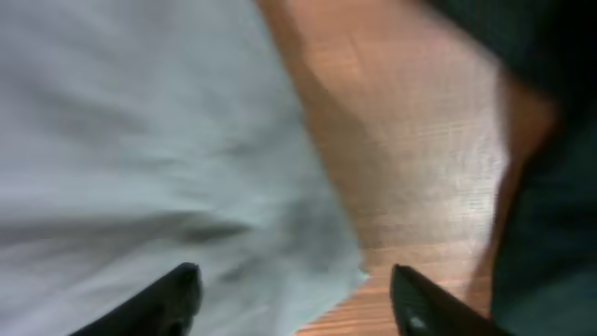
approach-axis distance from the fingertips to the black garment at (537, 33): 5.1 centimeters
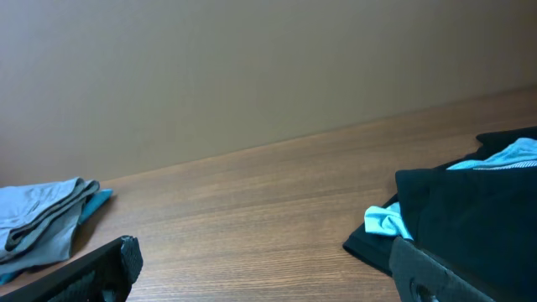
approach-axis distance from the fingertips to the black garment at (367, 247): 15.3 centimeters
